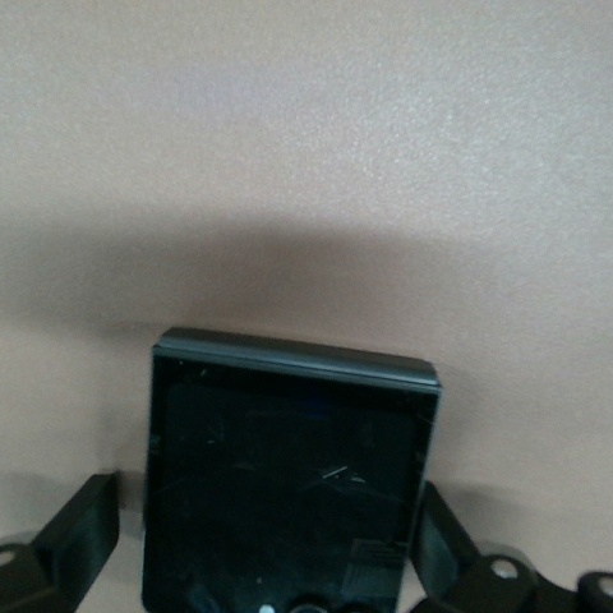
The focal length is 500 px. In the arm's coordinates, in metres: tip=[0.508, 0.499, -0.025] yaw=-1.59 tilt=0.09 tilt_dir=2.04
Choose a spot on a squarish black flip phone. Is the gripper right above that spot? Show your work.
Squarish black flip phone: at (285, 475)
Spot straight below the gripper: (266, 488)
Gap right in the image: about 0.010 m
Gap up in the image: about 0.022 m
Image right, in the arm's axes = (cos(yaw), sin(yaw)) = (cos(-1.59), sin(-1.59)) = (-0.019, -1.000)
Image up, in the arm's axes = (-sin(yaw), cos(yaw)) = (1.000, -0.019)
Move = gap right * image right + gap up * image up = 0.010 * (-0.019, -1.000) + 0.022 * (1.000, -0.019) = (0.022, -0.010) m
New position = tip + move = (0.508, 0.499) + (0.022, -0.010) = (0.530, 0.489) m
Distance to move = sqrt(0.022^2 + (-0.010)^2) = 0.024 m
Lined up (within 0.02 m)? 0.024 >= 0.02, so no
